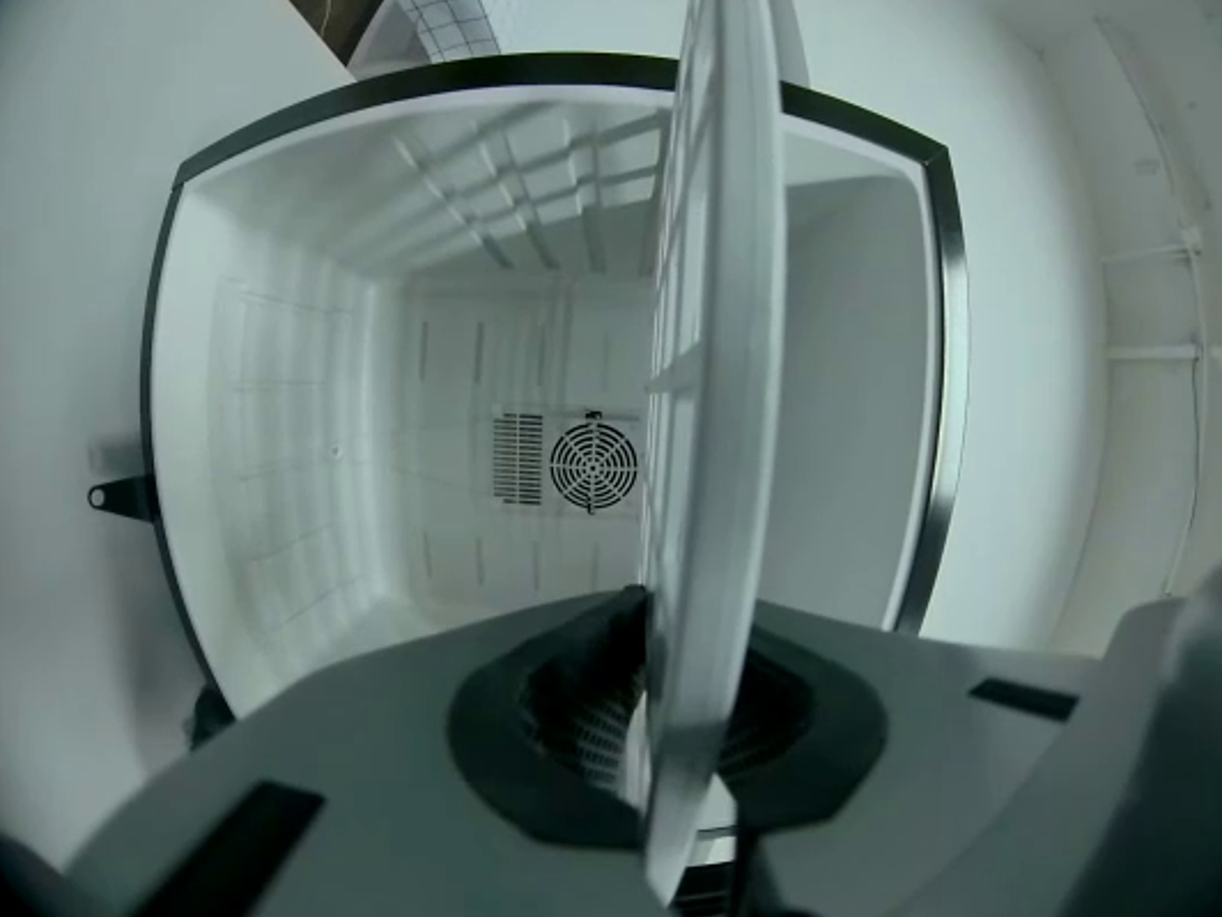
Planning a pinch grasp on the round fan grille at column 593, row 460: how wide is it? Measure in cm.
8.3 centimeters
What's the range from the camera to the round fan grille at column 593, row 460? Measure in cm.
32.3 centimeters
